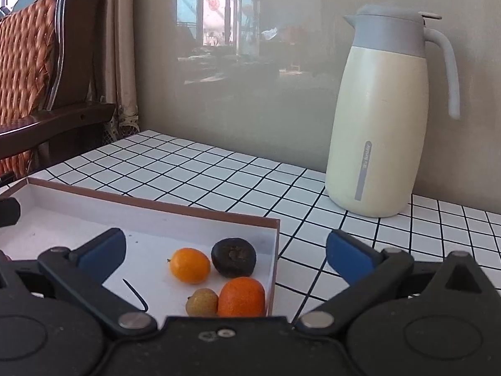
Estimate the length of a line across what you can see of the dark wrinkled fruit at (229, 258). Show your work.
Real size ≈ 4.3 cm
Opposite edges: (211, 258), (256, 258)
Size in pixels = 256 − 211 = 45 px
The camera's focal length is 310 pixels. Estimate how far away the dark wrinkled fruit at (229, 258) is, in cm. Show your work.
Depth = focal length × real size ÷ size in pixels = 310 × 4.3 ÷ 45 = 29.6 cm
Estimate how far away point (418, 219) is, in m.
0.37
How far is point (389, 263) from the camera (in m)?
0.08
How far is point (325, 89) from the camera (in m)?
0.51
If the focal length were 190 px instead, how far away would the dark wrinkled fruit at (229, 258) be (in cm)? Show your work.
Depth = focal length × real size ÷ size in pixels = 190 × 4.3 ÷ 45 = 18.2 cm
